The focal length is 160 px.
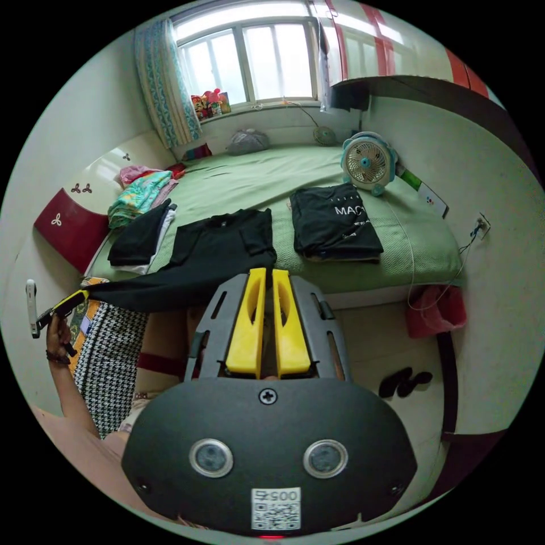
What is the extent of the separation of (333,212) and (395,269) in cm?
28.9

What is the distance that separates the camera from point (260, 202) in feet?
2.131

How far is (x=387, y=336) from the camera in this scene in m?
0.732

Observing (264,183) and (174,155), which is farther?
(174,155)

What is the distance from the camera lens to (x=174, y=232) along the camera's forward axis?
65.1 centimetres

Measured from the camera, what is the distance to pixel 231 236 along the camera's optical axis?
0.561 metres

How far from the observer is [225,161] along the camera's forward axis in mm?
1188

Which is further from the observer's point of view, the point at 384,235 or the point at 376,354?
the point at 376,354

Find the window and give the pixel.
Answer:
(255, 53)

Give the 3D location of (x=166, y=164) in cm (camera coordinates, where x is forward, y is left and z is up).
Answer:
(124.5, 118.7, 122.3)

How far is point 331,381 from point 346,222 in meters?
0.517

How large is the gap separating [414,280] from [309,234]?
0.426m

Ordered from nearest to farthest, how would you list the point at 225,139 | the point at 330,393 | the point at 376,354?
1. the point at 330,393
2. the point at 376,354
3. the point at 225,139

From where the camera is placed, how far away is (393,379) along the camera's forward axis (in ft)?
1.954

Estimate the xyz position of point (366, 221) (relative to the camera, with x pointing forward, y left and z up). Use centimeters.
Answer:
(47.6, -31.8, 18.9)

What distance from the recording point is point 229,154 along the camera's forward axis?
4.320 ft

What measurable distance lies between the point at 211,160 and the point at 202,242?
4.263 ft

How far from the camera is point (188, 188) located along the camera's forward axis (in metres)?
0.950
